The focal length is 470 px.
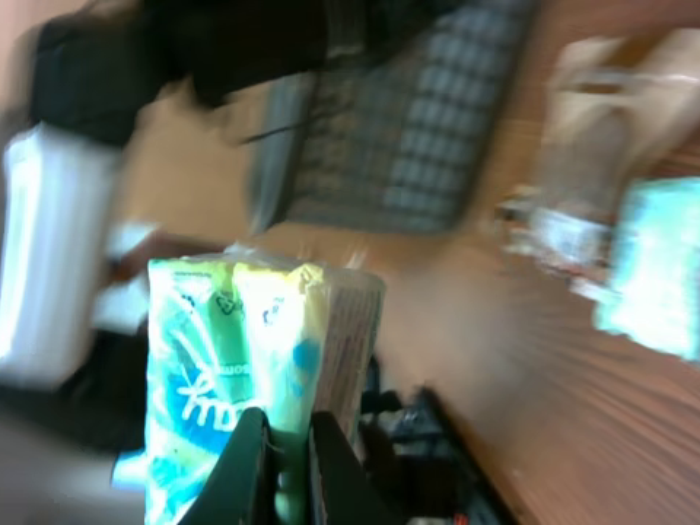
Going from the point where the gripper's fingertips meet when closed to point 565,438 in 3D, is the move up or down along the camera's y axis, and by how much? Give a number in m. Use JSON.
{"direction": "down", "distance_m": 0.122}

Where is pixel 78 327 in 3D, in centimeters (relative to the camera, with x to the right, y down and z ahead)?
(-18.5, 4.4, 30.5)

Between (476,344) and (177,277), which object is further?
(476,344)

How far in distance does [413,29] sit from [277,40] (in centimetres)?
7.6

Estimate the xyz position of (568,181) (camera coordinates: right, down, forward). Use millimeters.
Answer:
(187, -70, 428)

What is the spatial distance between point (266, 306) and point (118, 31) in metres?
0.196

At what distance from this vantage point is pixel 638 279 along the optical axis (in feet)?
1.242

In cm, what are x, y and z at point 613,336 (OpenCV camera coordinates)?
(21.8, 6.1, 41.5)

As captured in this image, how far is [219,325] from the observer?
0.325 feet

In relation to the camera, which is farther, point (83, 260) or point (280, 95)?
point (280, 95)

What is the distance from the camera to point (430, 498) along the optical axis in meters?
0.501

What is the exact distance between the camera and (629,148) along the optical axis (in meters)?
0.399

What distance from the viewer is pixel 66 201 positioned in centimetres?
25.8

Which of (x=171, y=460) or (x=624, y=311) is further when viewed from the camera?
(x=624, y=311)

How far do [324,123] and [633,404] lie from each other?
38.5cm

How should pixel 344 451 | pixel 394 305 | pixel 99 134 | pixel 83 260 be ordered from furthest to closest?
pixel 394 305
pixel 83 260
pixel 99 134
pixel 344 451

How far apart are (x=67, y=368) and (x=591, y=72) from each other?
19.37 inches

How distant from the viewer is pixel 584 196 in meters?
0.417

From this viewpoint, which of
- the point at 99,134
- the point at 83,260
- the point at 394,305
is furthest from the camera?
the point at 394,305

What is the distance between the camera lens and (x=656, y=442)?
36.6 centimetres

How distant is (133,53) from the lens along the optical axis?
8.71 inches

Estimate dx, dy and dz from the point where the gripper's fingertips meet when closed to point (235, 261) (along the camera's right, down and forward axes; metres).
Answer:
(-0.015, -0.035, 0.007)

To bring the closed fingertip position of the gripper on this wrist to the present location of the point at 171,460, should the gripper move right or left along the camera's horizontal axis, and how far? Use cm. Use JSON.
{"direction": "left", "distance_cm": 3.1}

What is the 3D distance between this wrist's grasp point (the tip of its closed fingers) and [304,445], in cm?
0.6

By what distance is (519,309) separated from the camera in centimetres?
52.2

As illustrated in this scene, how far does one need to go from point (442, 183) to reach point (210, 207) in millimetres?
461

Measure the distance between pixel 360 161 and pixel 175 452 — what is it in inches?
18.96
